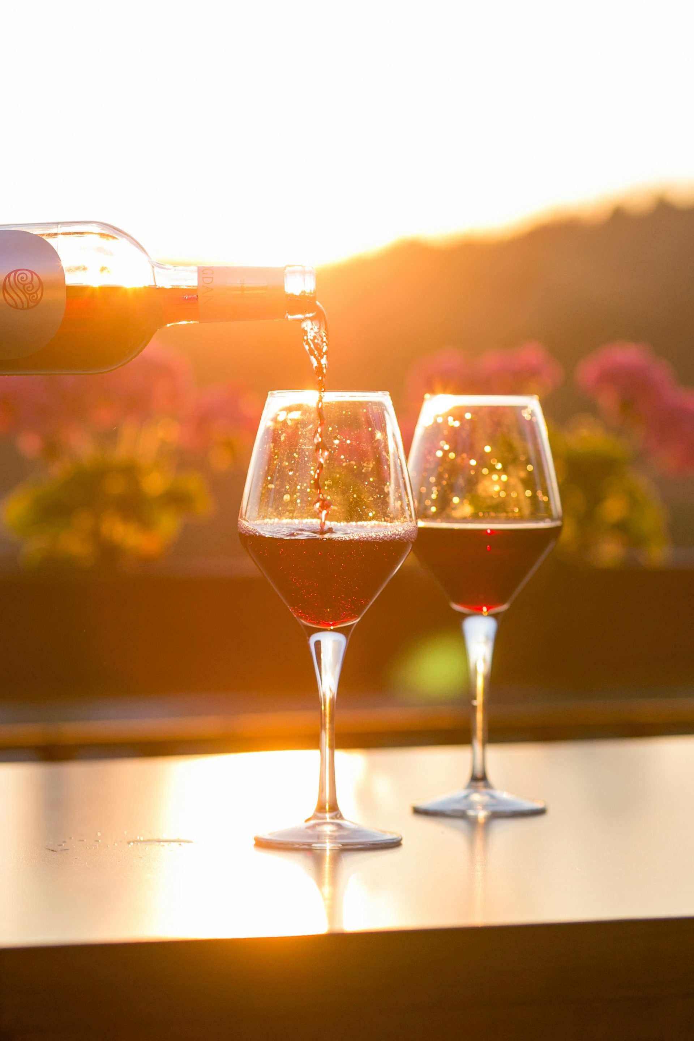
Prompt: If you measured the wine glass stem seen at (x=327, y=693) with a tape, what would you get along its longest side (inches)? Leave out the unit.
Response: 3.5

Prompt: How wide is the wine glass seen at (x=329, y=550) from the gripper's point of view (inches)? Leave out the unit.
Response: 3.1

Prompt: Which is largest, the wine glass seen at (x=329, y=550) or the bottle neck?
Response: wine glass

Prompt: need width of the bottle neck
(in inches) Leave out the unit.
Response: 1.1

